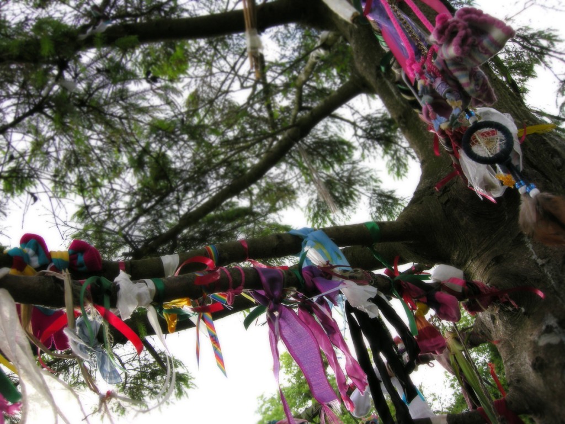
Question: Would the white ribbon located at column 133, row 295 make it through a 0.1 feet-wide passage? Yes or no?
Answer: no

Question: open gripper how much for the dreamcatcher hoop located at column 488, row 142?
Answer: 0.3 feet

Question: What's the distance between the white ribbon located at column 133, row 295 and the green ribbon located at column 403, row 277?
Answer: 1.8 feet

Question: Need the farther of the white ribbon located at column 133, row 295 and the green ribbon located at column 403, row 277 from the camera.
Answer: the green ribbon

